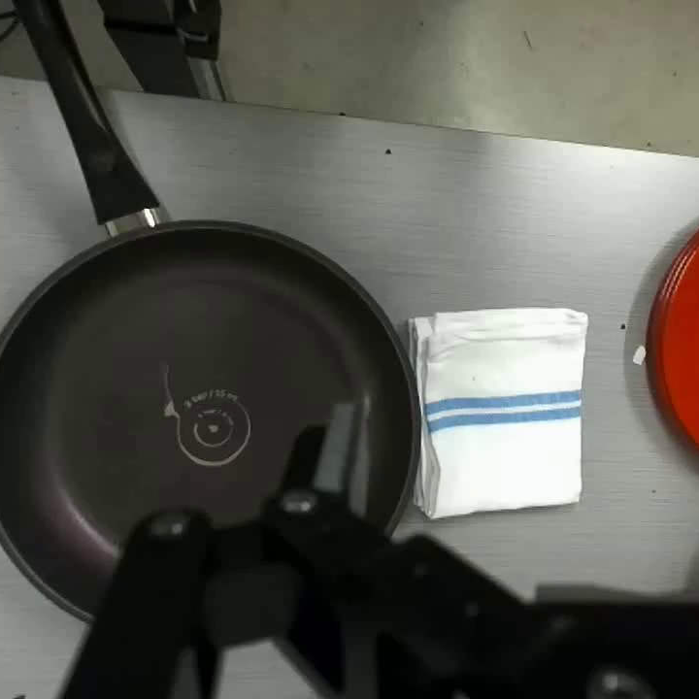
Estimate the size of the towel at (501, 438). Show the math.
True span ≈ 16.3 cm
Opposite edges: (498, 310), (503, 509)
Span in pixels = √((503 - 498)² + (509 - 310)²) = 199 px
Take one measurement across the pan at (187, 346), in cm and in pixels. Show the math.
True span ≈ 25.8 cm
Opposite edges: (21, 304), (399, 343)
Span in pixels = √((399 - 21)² + (343 - 304)²) = 380 px
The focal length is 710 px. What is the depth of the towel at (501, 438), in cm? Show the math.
Distance = focal length · true span / span in pixels = 710 · 16.3 / 199 = 58.2 cm
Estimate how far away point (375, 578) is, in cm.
9.1
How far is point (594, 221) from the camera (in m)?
0.607
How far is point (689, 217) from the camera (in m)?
0.623
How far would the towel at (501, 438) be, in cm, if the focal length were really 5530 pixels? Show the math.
Distance = focal length · true span / span in pixels = 5530 · 16.3 / 199 = 453.0 cm
